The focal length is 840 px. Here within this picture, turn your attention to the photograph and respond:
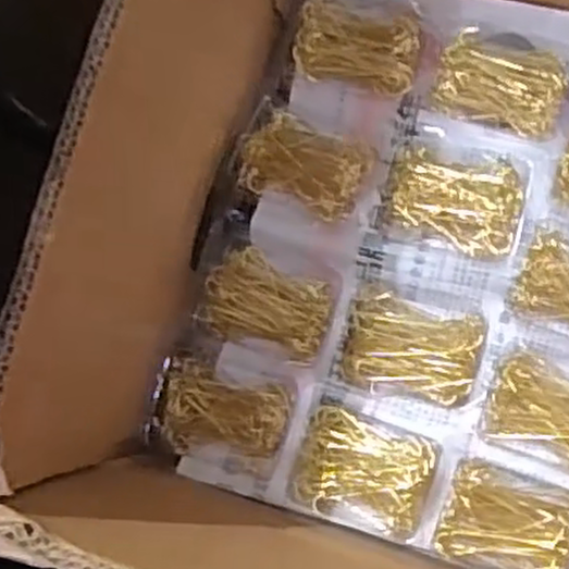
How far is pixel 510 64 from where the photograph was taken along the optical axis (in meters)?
0.458

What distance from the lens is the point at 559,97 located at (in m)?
0.446

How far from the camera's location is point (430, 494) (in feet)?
1.467

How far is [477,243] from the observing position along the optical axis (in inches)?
17.77

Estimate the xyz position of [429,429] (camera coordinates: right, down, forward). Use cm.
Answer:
(8.1, 8.1, 45.7)

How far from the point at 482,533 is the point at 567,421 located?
7.5cm

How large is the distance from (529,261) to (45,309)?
0.243 meters

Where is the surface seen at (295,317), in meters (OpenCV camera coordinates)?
(0.007, 0.019, 0.473)

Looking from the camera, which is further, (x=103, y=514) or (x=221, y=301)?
(x=221, y=301)

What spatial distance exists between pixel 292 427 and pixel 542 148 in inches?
8.16

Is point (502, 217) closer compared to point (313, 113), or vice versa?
point (502, 217)

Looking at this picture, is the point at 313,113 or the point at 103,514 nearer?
the point at 103,514

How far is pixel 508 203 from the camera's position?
438 mm

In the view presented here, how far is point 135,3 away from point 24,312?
0.385 ft

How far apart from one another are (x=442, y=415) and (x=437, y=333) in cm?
4.6

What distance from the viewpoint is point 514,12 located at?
470 millimetres

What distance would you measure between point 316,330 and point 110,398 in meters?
0.115

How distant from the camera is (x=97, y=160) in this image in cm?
32.4

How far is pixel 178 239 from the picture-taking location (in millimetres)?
469

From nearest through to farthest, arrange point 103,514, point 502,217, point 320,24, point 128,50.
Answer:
point 128,50
point 103,514
point 502,217
point 320,24

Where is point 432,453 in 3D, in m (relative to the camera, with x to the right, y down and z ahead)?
(0.080, 0.091, 0.439)

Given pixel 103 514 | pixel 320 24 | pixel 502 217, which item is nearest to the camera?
pixel 103 514

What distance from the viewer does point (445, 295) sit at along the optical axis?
465mm
